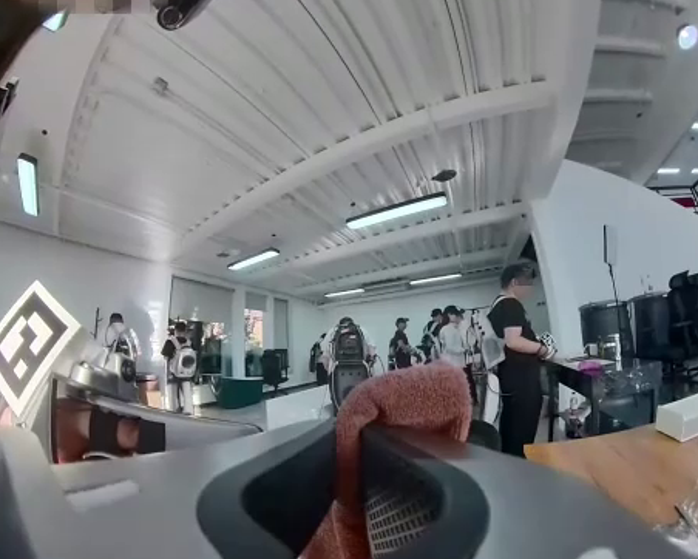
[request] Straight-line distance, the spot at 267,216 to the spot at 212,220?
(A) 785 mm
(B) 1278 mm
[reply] (A)
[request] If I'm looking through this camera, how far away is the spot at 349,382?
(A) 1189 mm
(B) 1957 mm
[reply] (B)
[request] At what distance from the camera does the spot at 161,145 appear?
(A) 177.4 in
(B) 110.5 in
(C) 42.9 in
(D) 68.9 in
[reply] (D)
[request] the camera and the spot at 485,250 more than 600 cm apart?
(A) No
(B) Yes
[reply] (A)
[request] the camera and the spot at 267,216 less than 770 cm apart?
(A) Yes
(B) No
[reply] (A)
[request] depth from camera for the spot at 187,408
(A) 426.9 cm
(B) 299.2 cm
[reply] (B)
